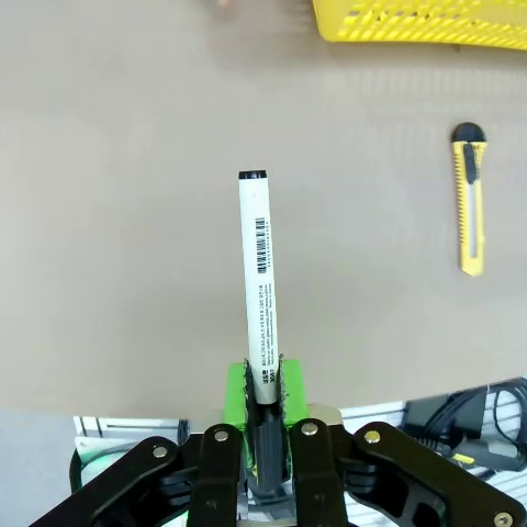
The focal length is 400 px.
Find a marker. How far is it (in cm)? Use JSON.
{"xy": [257, 247], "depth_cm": 12.7}
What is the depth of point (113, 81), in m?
0.347
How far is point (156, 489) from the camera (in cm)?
9.7
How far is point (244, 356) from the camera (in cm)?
37.9
